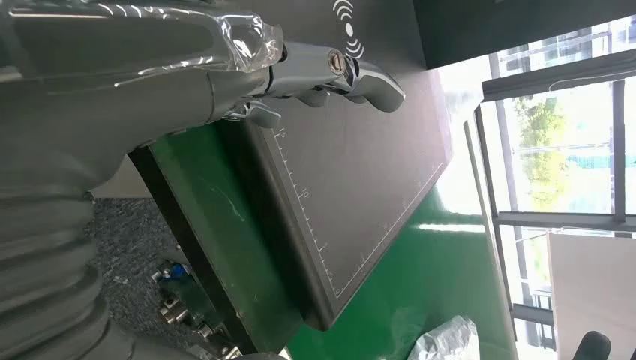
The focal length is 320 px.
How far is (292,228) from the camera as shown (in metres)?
0.214

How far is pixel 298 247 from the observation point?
21.8 centimetres
